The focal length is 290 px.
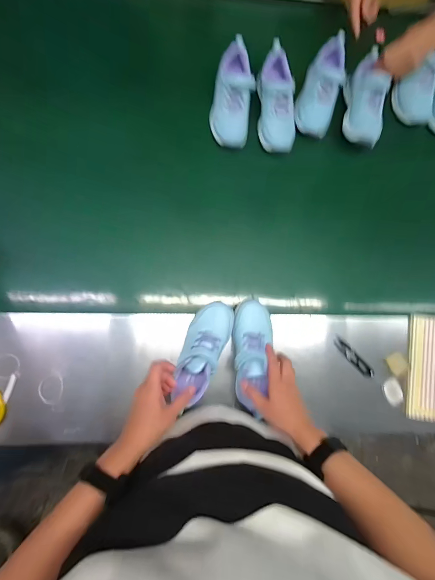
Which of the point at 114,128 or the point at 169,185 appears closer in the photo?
the point at 114,128

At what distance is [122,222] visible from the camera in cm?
77.6

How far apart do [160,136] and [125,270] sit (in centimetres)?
37.4

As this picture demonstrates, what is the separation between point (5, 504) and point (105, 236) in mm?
1241

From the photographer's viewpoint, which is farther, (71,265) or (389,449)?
(389,449)

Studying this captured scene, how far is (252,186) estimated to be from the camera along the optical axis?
866 mm

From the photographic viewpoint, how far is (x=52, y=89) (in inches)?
22.93

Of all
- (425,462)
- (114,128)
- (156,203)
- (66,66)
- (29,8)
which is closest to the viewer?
(29,8)

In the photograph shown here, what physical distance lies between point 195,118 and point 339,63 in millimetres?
365

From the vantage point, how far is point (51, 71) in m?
0.574

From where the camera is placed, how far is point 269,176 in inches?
33.32

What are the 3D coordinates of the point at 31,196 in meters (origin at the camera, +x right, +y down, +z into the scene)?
(-0.394, -0.198, 0.613)

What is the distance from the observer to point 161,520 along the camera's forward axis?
1.066 ft

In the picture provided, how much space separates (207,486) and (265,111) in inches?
27.93

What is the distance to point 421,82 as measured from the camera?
0.685 metres

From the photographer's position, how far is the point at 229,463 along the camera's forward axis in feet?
1.157

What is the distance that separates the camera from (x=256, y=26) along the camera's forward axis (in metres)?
0.730

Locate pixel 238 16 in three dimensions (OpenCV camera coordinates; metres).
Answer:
(0.053, -0.687, 0.726)

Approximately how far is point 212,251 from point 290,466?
2.205 feet

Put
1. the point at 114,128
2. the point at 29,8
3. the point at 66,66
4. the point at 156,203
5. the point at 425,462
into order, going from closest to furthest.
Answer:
the point at 29,8 → the point at 66,66 → the point at 114,128 → the point at 156,203 → the point at 425,462

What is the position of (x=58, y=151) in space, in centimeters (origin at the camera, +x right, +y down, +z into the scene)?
(-34.2, -29.8, 62.1)

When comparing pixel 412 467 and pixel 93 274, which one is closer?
pixel 93 274

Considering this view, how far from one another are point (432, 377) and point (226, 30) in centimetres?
95.4
